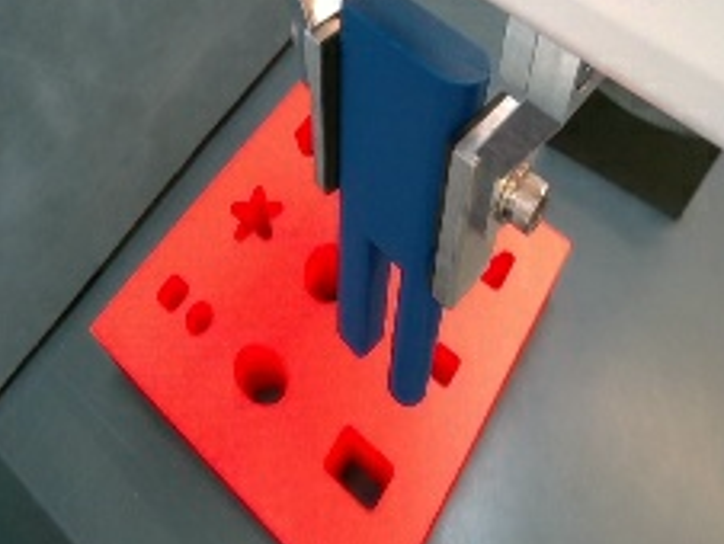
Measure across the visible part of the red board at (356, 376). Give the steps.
True size ≈ 23.2 cm
Opposite edges: (148, 260), (473, 441)
Apparent size = sqrt((473 - 148)^2 + (441 - 260)^2) = 372 px
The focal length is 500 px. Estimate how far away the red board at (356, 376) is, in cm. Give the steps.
Depth = focal length * true size / apparent size = 500 * 23.2 / 372 = 31.2 cm
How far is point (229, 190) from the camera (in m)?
0.364
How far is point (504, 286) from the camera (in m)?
0.329
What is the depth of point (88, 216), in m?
0.385
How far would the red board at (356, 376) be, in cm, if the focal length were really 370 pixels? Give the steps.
Depth = focal length * true size / apparent size = 370 * 23.2 / 372 = 23.1 cm
